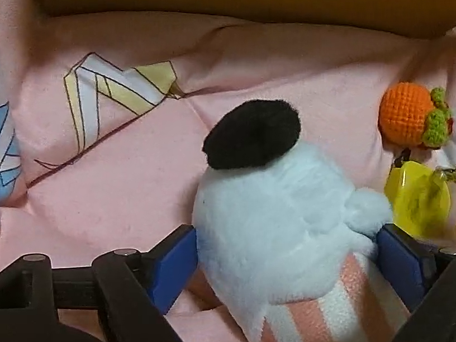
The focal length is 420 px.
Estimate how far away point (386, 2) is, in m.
0.251
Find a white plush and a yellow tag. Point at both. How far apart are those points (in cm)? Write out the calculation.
White plush: pixel (278, 228), depth ≈ 13.2 cm
Yellow tag: pixel (417, 193), depth ≈ 26.1 cm
Offset in the image plane ≈ 8.8 cm
Depth offset = 26.1 − 13.2 = 12.9 cm
Distance = √(offset in the image plane² + depth offset²) = √(8.8² + 12.9²) = 15.6 cm
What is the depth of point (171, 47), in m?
0.222
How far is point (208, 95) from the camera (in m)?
0.231
